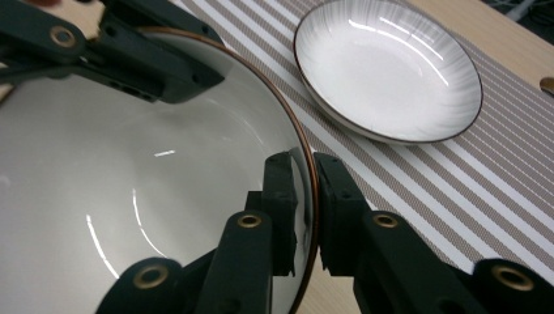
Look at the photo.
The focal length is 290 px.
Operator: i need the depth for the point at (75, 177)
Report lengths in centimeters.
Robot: Approx. 12.1 cm.
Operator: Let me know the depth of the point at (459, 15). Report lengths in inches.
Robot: Approx. 14.8 in.
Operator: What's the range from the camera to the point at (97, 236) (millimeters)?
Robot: Approx. 129 mm.
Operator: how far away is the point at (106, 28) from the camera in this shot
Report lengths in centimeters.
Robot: Approx. 7.8 cm.
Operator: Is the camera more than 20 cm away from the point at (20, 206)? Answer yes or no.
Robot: No.
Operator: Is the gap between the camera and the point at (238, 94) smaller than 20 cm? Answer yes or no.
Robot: Yes.
